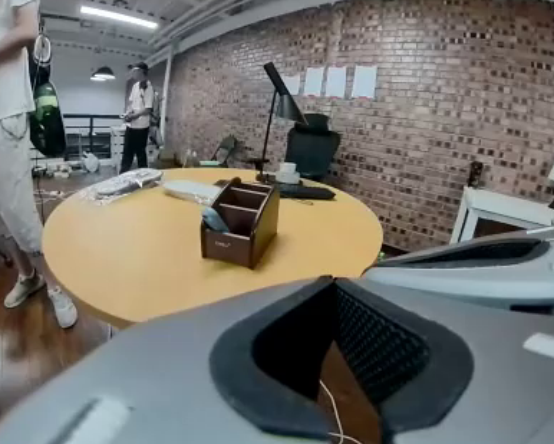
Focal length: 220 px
depth at pixel column 481, row 9: 0.6 metres.
closer one (pixel column 528, row 204, pixel column 315, row 15): Pixel column 528, row 204.
distance camera to pixel column 185, row 22: 2.7 metres.
